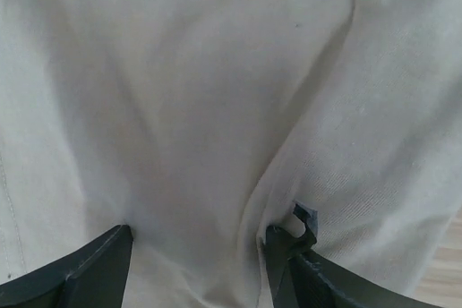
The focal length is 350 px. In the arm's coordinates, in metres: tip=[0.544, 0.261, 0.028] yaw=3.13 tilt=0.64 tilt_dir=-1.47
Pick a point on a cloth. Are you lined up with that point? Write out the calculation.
Cloth: at (176, 109)
Going straight down, the gripper lands at: (196, 235)
Gap right in the picture ≈ -0.008 m
Gap up in the picture ≈ 0.052 m
Picture right, in the arm's axes = (cos(yaw), sin(yaw)) = (cos(3.13), sin(3.13)) = (-1.000, 0.012)
Picture up, in the arm's axes = (-sin(yaw), cos(yaw)) = (-0.012, -1.000)
Move = gap right × picture right + gap up × picture up = -0.008 × (-1.000, 0.012) + 0.052 × (-0.012, -1.000) = (0.007, -0.052) m
Goal = tip + move = (0.544, 0.261) + (0.007, -0.052) = (0.551, 0.209) m
Distance to move = √(0.007² + (-0.052)²) = 0.052 m
Lined up (within 0.02 m)? 0.052 ≥ 0.02, so no
